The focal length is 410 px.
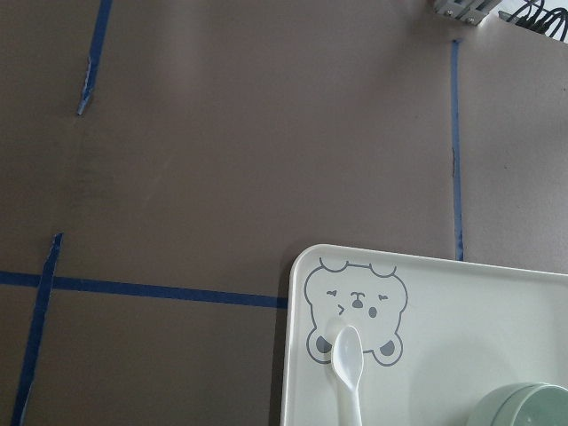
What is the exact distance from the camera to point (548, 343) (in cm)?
46.3

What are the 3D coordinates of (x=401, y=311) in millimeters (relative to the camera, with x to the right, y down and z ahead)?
(117, 97, 414)

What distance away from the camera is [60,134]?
351 mm

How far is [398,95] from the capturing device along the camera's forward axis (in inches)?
18.51

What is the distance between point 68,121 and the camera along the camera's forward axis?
35.5 centimetres

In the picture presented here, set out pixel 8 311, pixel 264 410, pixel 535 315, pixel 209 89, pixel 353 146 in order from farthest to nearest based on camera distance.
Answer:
pixel 535 315 > pixel 353 146 > pixel 209 89 > pixel 264 410 > pixel 8 311

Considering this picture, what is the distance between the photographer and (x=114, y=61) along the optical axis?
1.239 ft

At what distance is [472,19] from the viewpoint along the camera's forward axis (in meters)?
0.53

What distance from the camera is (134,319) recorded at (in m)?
0.34

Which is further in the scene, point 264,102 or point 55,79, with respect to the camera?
point 264,102

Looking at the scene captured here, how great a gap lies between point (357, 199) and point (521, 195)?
0.730 feet

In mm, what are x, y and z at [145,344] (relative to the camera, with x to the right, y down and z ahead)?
(-113, 106, 337)

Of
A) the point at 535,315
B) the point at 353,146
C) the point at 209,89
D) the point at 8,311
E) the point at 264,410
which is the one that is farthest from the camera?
the point at 535,315

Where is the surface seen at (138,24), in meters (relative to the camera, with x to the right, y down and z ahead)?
(-0.139, -0.182, 0.392)

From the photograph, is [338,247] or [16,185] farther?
[338,247]

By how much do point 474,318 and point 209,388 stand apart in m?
0.28

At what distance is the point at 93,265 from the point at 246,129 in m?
0.18

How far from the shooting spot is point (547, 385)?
1.193 feet

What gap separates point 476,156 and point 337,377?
0.993 ft

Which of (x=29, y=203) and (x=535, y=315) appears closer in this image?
(x=29, y=203)

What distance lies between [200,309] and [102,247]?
0.10m

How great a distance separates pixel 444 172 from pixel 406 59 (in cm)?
14.2

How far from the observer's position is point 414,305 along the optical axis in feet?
1.38
